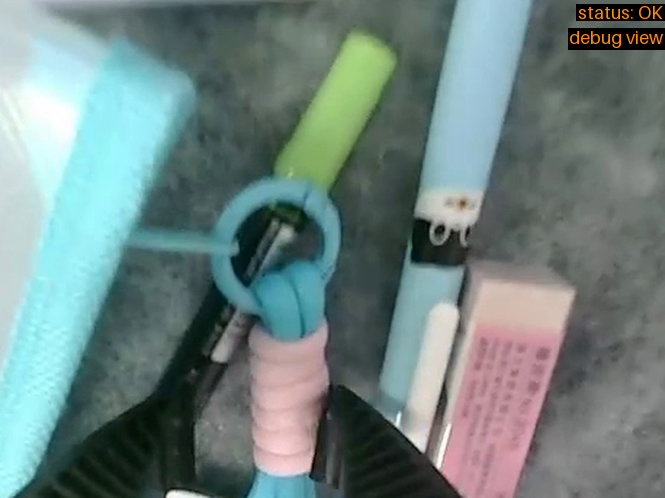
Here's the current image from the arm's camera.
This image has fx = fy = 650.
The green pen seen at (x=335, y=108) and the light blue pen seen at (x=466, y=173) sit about 25mm from each other.
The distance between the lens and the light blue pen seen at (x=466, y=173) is 114mm.
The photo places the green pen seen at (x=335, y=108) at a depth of 114mm.
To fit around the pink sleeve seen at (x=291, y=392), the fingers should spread 14mm.
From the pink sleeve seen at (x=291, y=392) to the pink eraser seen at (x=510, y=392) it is 42mm.
